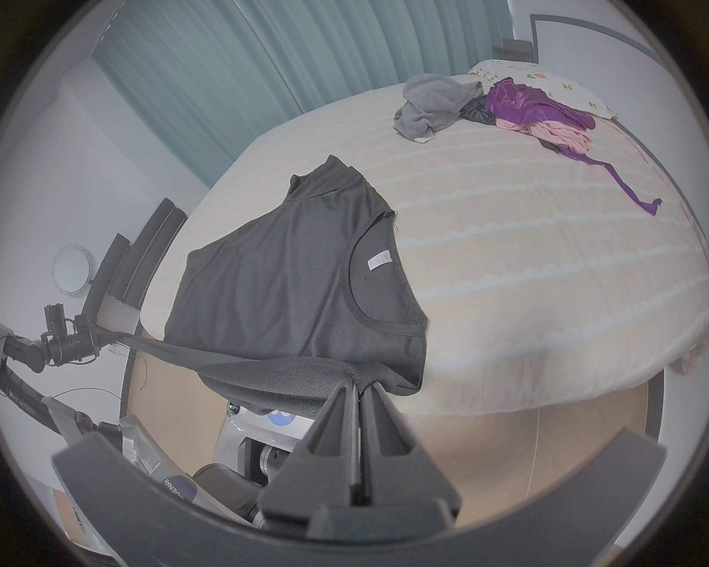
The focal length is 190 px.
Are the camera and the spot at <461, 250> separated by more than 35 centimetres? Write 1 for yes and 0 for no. 0
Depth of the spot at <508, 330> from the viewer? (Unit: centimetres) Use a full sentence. Along the camera's viewing axis, the spot at <508, 330> is 15.9 centimetres out.
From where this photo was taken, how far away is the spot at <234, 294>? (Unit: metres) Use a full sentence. Relative to the camera, the spot at <234, 294> sits at a depth of 0.323 metres.
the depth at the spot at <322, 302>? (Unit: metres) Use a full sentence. The spot at <322, 302> has a depth from the camera of 0.246 metres.
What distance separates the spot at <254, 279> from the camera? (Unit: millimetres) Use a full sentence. The spot at <254, 279> lies at roughly 321 millimetres from the camera.
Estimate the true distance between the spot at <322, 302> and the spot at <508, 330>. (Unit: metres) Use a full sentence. A string stretched from the spot at <322, 302> to the spot at <508, 330> would measure 0.217 metres.
